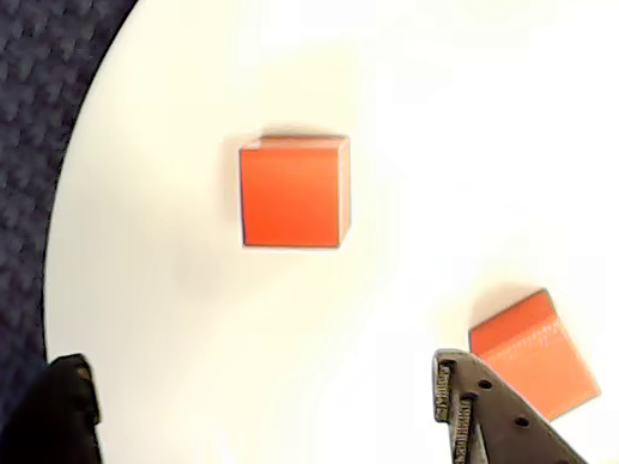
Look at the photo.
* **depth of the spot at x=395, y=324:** 15.1 cm.
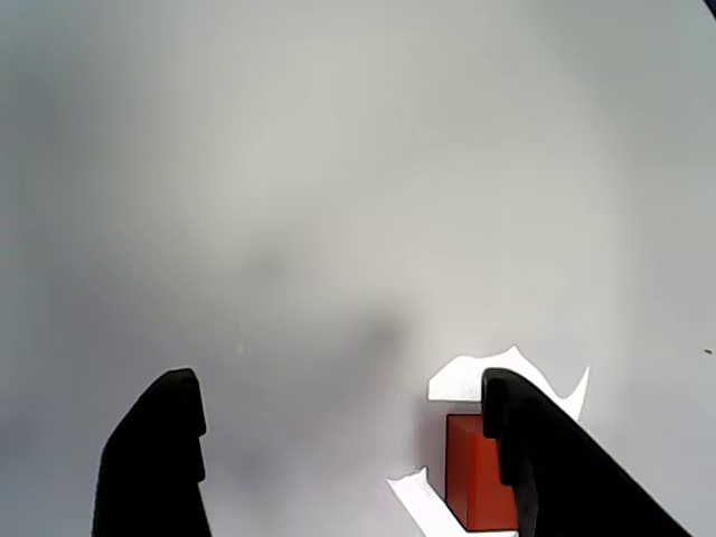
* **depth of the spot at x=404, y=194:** 15.1 cm.
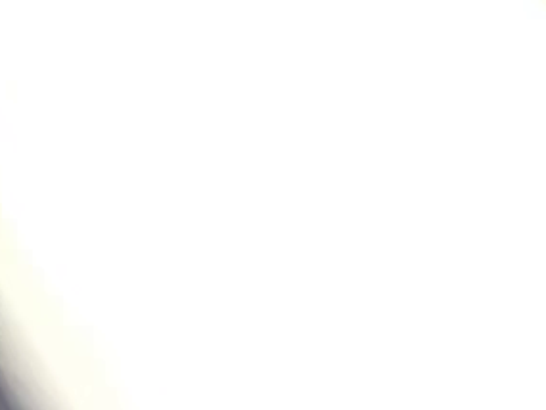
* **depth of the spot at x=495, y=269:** 18.8 cm.
